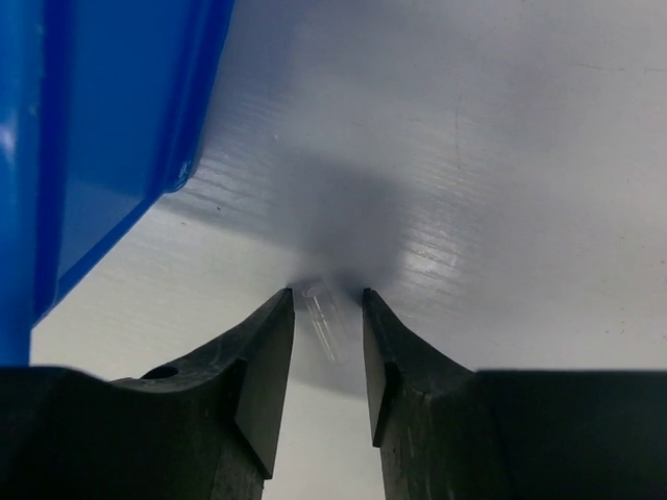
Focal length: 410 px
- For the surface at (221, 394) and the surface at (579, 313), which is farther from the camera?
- The surface at (579, 313).
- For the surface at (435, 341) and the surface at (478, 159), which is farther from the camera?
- The surface at (435, 341).
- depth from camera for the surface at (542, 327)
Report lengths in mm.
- 154 millimetres.
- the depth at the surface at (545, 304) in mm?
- 148 millimetres.
